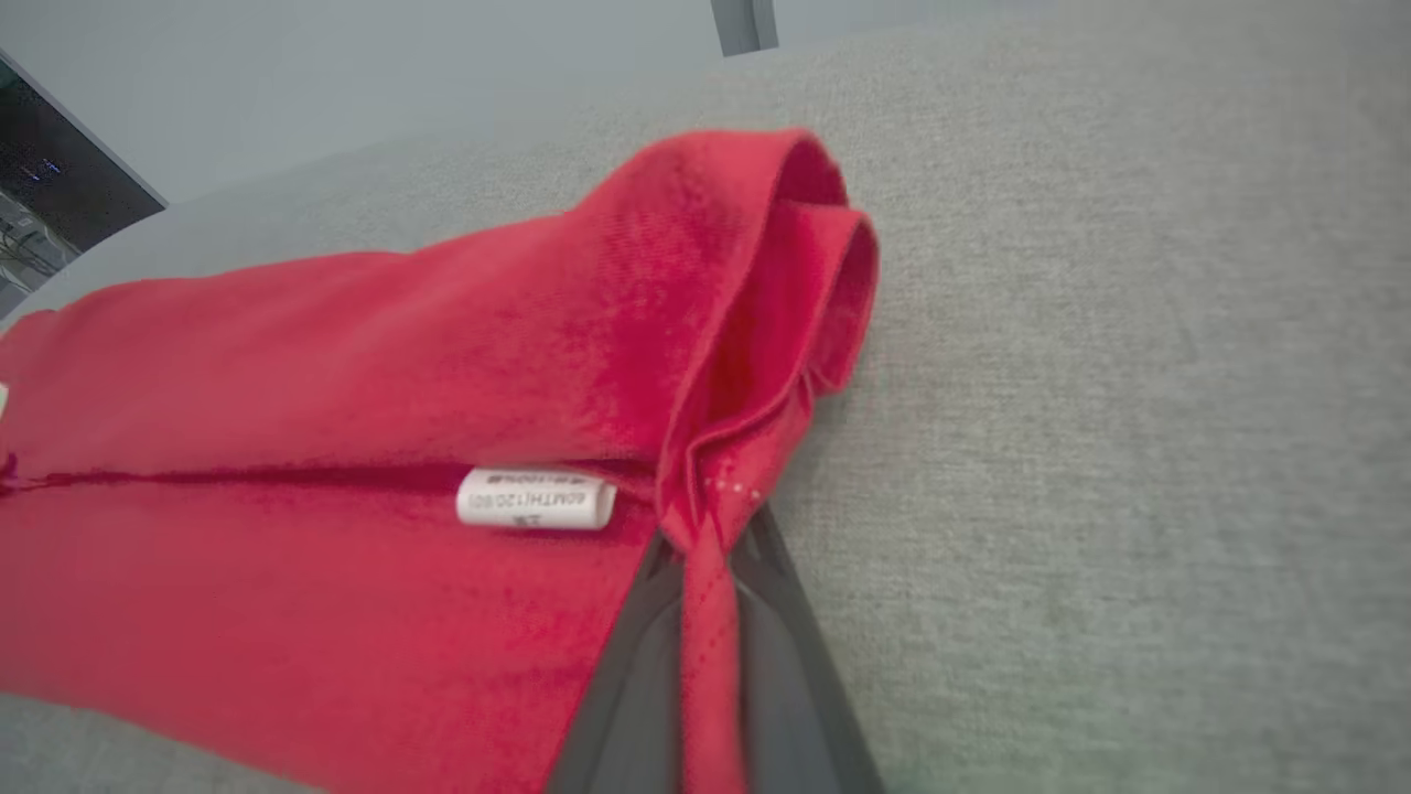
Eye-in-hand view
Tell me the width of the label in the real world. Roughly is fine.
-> 1cm.
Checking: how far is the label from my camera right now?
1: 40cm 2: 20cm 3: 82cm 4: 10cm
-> 4
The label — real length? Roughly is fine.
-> 3cm.
